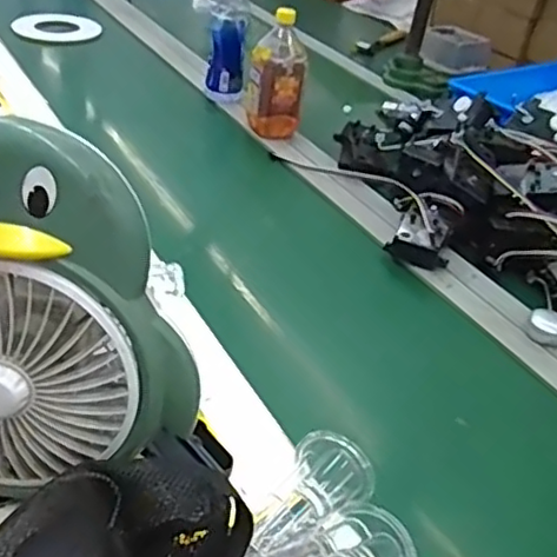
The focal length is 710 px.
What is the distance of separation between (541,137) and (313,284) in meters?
0.41

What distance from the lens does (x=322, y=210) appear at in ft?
3.31

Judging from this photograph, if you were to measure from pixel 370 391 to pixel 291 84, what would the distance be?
0.51m

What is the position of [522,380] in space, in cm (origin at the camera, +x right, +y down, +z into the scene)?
(29.2, 12.3, 87.8)

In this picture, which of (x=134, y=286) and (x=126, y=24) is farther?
(x=126, y=24)

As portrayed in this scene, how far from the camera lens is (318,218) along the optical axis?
1.01 meters

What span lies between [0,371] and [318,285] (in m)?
0.59

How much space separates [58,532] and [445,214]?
0.65 metres

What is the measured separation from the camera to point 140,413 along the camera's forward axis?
1.656 feet

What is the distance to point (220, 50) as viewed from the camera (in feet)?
4.21

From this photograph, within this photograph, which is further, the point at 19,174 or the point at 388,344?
the point at 388,344

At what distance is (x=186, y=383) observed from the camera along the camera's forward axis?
0.52 meters

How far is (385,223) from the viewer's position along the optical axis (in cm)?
98.4

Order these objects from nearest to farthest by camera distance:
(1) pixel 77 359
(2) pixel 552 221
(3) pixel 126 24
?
1. (1) pixel 77 359
2. (2) pixel 552 221
3. (3) pixel 126 24

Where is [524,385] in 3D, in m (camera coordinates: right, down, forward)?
(0.294, 0.128, 0.876)

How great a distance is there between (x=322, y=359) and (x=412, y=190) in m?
0.27

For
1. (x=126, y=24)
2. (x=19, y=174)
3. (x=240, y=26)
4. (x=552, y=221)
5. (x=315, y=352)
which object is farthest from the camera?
(x=126, y=24)

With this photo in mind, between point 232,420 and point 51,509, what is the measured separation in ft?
0.67

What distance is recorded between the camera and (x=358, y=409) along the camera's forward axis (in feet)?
3.23

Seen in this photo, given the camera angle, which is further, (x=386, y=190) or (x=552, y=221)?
(x=386, y=190)

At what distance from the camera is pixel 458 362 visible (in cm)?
92.2

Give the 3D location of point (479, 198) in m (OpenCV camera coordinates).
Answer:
(0.261, -0.104, 0.943)

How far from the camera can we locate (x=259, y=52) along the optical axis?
1.13 meters
